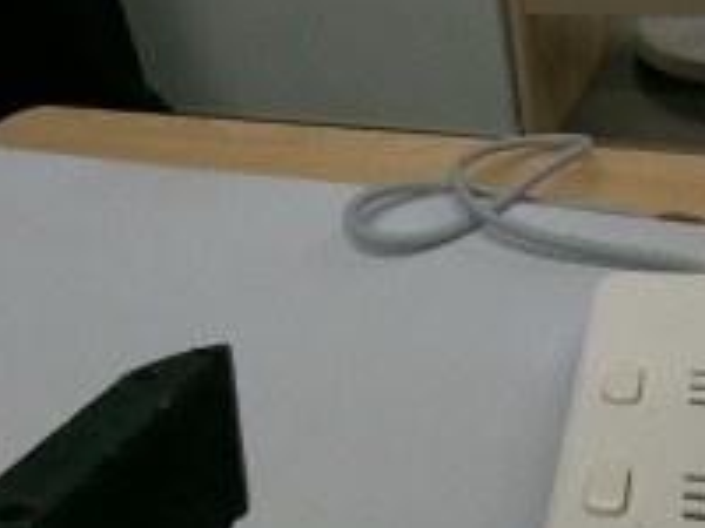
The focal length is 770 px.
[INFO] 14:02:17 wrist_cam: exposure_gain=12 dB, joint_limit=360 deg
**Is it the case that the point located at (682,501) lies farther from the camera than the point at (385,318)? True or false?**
False

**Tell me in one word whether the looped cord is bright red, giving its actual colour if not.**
Grey

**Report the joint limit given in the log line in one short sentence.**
The joint limit is 360 deg.

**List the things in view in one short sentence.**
A grey looped cable, an off-white device with buttons and a black gripper part are seen at a table with a pale surface and a wooden edge.

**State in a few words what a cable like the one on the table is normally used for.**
Carrying power or signals.

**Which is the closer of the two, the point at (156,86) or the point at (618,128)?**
The point at (618,128)

